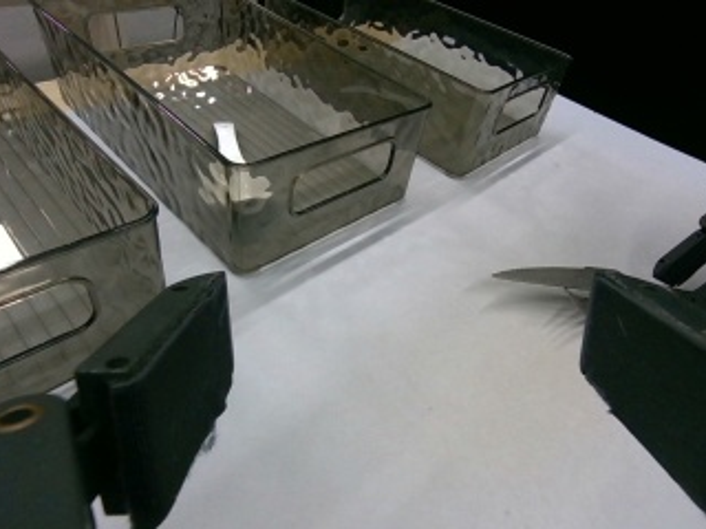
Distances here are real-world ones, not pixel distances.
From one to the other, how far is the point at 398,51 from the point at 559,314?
0.768ft

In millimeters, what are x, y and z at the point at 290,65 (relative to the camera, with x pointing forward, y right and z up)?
(404, -52, 168)

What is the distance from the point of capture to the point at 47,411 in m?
0.063

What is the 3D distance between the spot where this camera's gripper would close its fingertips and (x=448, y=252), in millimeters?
220

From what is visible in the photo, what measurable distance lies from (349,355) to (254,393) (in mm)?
52

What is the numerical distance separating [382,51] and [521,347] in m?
0.257

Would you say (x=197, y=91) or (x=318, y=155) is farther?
(x=197, y=91)

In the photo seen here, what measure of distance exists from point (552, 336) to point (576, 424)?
58 millimetres

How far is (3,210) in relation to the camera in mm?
293

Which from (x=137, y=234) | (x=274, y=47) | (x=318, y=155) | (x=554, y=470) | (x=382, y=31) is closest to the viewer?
(x=137, y=234)

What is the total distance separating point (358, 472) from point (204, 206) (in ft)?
0.538

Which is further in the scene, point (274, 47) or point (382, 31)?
point (382, 31)

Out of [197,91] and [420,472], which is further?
[197,91]

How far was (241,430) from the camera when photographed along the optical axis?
8.53 inches

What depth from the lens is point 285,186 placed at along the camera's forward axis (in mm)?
258

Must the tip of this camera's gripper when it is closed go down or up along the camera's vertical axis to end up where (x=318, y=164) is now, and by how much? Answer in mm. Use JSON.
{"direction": "up", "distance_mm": 63}

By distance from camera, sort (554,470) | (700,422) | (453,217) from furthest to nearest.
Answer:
(453,217), (554,470), (700,422)

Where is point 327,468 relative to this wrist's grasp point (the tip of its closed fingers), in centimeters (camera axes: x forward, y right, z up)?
(9.7, -2.5, -8.2)

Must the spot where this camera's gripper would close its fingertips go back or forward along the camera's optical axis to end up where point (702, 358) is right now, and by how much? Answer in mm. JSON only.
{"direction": "back", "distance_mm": 45}

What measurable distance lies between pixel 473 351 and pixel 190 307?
212 millimetres

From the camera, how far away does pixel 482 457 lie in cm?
22.2

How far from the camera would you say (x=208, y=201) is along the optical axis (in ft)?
0.873

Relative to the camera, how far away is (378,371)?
0.249 metres

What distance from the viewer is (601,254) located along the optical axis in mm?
349

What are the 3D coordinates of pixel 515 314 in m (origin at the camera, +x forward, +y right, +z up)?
(0.292, 0.100, -0.031)

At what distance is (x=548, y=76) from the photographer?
40.4cm

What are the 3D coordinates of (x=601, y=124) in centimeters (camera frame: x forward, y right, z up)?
(51.9, 27.6, 15.6)
